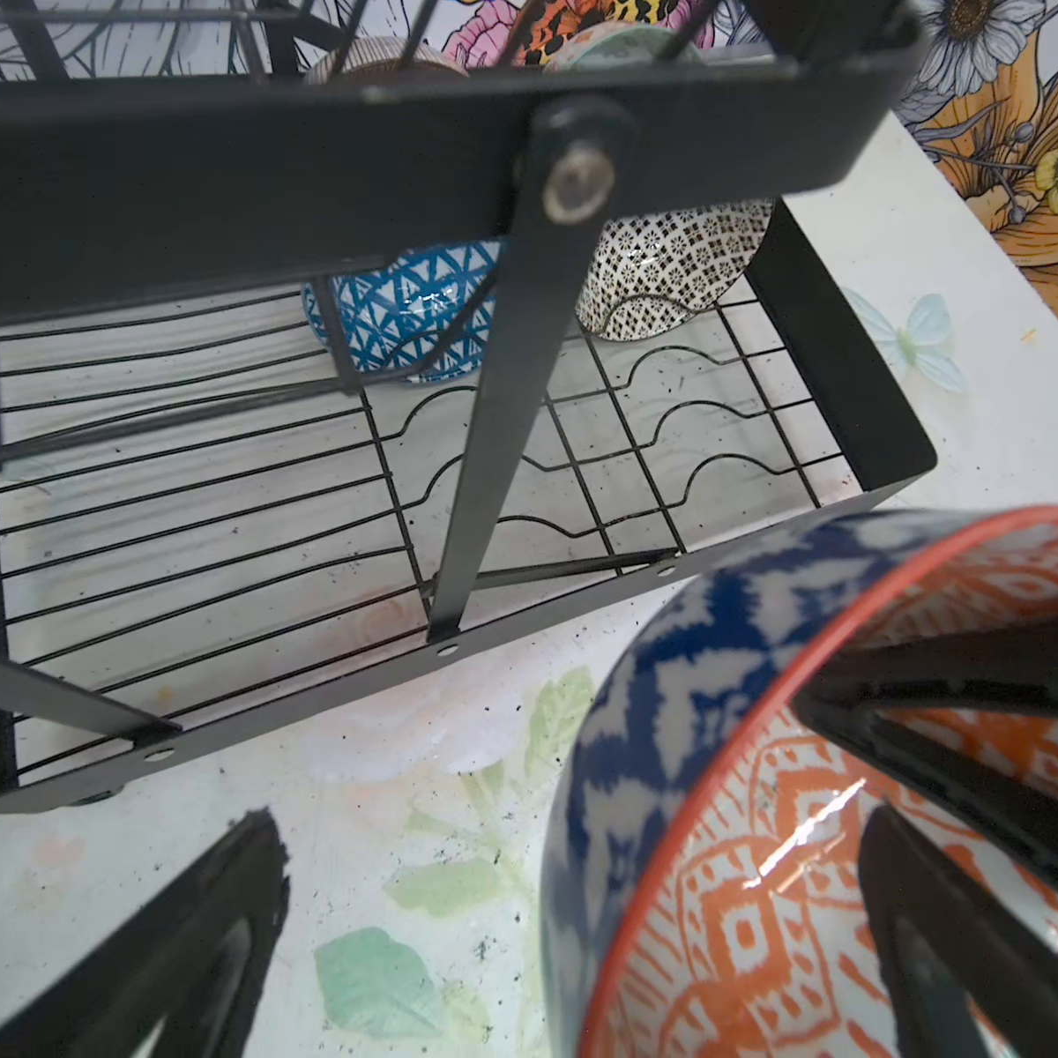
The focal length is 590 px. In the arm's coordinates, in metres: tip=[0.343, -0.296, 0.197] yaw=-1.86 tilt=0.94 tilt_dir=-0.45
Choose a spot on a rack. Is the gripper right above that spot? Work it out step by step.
Rack: pixel (198, 534)
Going straight down, the gripper lands at: (569, 852)
Offset right in the picture ~ -0.132 m
Offset up in the picture ~ 0.115 m
Picture right, in the arm's axes = (cos(yaw), sin(yaw)) = (cos(-1.86), sin(-1.86)) = (-0.285, -0.958)
Picture up, in the arm's axes = (-sin(yaw), cos(yaw)) = (0.958, -0.285)
Move = offset right * picture right + offset up * picture up = -0.132 * (-0.285, -0.958) + 0.115 * (0.958, -0.285) = (0.148, 0.094) m
Target = tip + move = (0.343, -0.296) + (0.148, 0.094) = (0.491, -0.202) m
Distance to move = sqrt(0.148**2 + 0.094**2) = 0.175 m
Lined up (within 0.02 m)? 0.175 >= 0.02, so no
